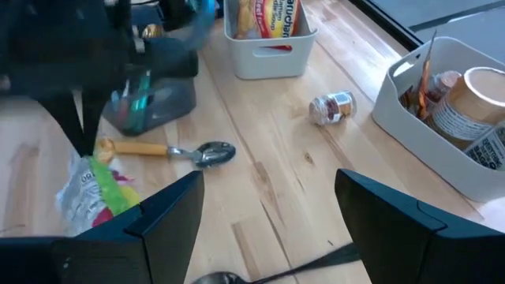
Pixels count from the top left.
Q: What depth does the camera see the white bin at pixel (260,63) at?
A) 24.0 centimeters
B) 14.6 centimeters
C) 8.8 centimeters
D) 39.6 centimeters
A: D
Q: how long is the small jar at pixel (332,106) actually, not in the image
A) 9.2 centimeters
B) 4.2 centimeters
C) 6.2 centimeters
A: C
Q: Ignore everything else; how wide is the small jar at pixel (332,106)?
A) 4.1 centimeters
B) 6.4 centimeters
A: A
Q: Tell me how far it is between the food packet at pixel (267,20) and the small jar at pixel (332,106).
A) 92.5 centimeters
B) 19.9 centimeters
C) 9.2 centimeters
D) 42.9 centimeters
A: B
